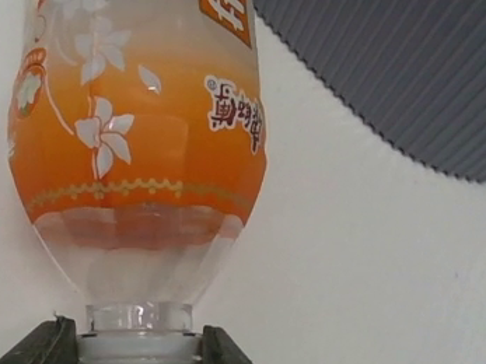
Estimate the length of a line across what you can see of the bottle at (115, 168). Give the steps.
Physical size ≈ 5.9 cm
Endpoints: (11, 168), (265, 168)
Apparent size = 265 - 11 = 254 px
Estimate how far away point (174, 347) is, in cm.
13.5
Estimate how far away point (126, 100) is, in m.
0.126
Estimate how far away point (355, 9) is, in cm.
20.6
